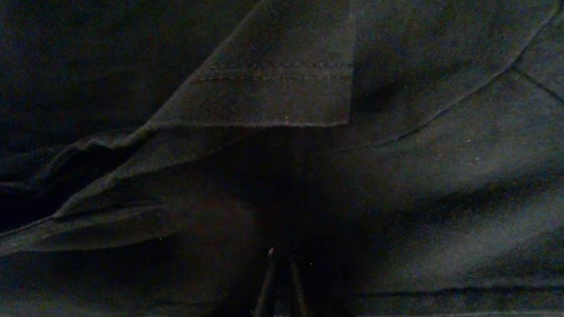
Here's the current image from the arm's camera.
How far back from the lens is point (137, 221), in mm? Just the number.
113
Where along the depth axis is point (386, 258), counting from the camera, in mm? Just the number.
99
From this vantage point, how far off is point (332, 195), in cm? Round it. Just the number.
10
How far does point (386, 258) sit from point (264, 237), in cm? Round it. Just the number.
4
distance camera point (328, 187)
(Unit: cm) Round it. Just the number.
10
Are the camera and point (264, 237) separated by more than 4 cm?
yep
